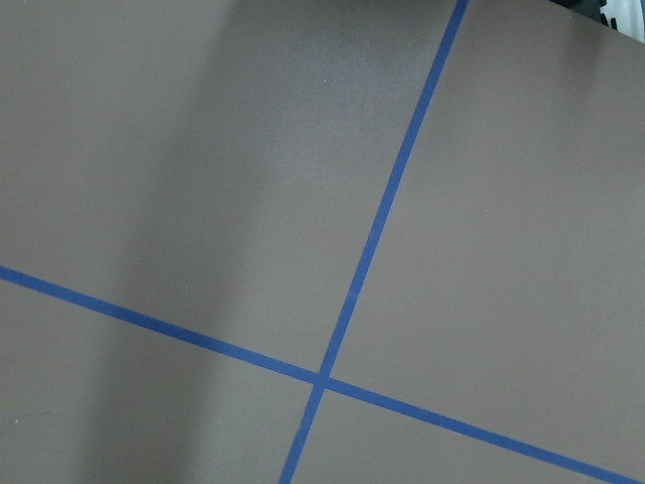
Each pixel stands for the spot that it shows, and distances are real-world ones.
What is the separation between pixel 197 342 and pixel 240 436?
0.087 m

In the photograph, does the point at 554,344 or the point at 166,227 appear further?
the point at 554,344

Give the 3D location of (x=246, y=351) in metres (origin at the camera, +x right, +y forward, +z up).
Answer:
(-0.064, 0.393, -0.094)

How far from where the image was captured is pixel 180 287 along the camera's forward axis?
0.388 metres

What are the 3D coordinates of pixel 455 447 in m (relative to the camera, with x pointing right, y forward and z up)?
(0.117, 0.412, -0.183)

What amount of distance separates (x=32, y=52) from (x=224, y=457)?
36.9 centimetres

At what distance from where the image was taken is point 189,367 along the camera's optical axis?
387mm

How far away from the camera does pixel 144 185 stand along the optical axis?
386mm

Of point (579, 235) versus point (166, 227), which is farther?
point (579, 235)

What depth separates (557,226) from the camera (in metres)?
0.427

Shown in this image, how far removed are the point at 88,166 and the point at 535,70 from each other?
15.87 inches

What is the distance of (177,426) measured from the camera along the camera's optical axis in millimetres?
385

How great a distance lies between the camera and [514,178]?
1.387ft

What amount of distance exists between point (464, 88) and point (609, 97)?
143 millimetres

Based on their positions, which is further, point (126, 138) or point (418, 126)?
point (418, 126)

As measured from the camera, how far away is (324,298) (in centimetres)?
40.1

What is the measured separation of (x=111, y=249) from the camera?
382 mm

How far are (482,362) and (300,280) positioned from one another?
0.586 ft

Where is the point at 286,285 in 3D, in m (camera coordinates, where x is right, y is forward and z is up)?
(-0.031, 0.398, -0.039)

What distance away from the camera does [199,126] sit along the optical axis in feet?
1.287

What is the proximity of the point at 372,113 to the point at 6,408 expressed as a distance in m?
0.388
